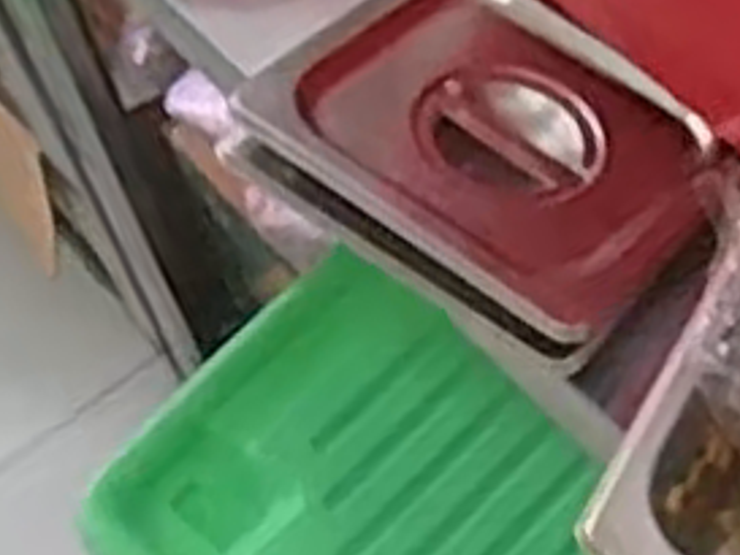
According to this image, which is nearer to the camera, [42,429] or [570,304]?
[570,304]

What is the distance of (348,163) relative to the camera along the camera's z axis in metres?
0.702

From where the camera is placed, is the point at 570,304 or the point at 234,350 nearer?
the point at 570,304

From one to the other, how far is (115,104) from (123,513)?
12.41 inches

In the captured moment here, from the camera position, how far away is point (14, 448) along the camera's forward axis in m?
1.719

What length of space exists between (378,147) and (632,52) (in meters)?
0.115

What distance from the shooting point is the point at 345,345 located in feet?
3.891

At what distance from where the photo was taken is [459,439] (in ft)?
3.696

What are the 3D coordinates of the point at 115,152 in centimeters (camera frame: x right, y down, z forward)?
(-17.9, -8.9, 130.9)

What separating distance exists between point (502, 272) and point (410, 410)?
48.5cm

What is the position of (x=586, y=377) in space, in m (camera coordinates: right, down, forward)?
(0.086, 0.040, 0.700)

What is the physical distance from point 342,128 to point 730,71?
159 mm

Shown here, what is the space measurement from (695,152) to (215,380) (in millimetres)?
508

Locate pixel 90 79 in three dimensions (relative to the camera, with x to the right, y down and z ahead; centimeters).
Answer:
(-19.0, -13.7, 127.5)

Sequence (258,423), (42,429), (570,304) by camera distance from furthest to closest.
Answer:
(42,429) → (258,423) → (570,304)

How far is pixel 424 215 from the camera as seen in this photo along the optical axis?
688 millimetres

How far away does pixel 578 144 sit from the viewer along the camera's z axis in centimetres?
73.5

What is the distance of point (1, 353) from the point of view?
69.53 inches

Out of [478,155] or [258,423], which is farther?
[258,423]

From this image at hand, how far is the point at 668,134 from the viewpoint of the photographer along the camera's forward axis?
0.748m

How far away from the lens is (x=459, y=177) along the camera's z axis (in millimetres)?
714

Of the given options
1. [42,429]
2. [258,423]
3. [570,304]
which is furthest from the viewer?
[42,429]

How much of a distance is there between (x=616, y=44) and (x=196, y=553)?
496 millimetres
